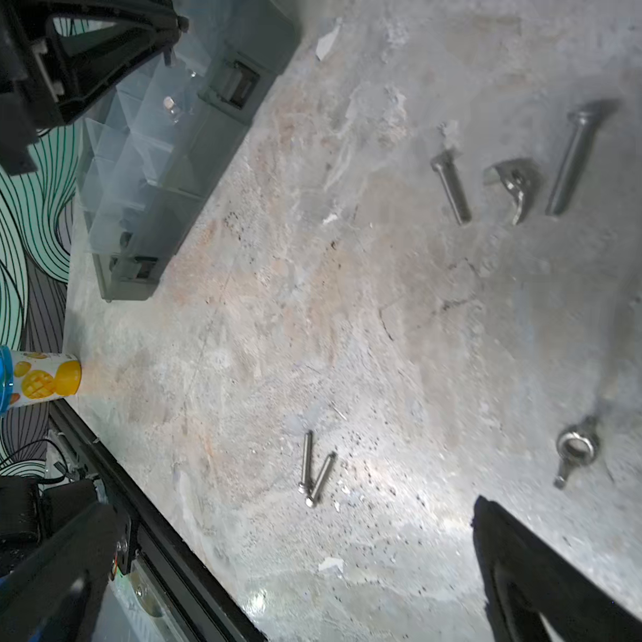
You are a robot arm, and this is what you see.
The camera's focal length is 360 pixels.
Measured against the claw, the thin silver screw at (x=305, y=456) lies right.
The remaining forward travel before the fingers are even with the thin silver screw at (x=305, y=456) is 11.2 centimeters.
